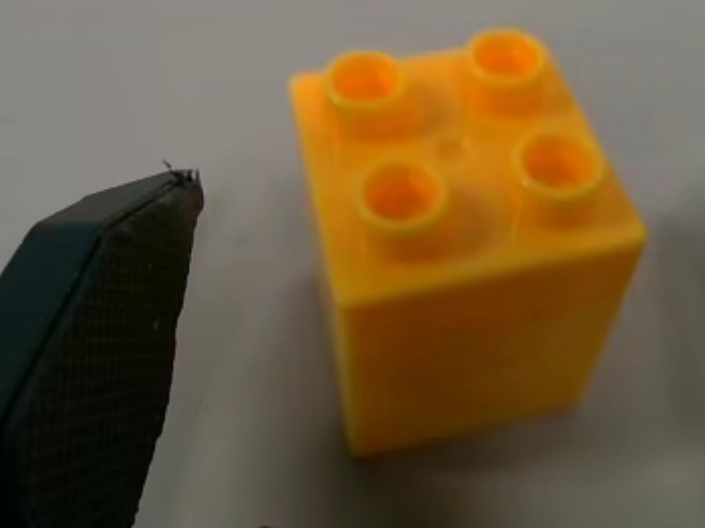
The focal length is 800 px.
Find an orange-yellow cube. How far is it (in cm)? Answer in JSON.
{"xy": [478, 226], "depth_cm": 7.9}
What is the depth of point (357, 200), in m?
0.077
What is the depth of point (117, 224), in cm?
7.5
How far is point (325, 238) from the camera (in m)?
0.079
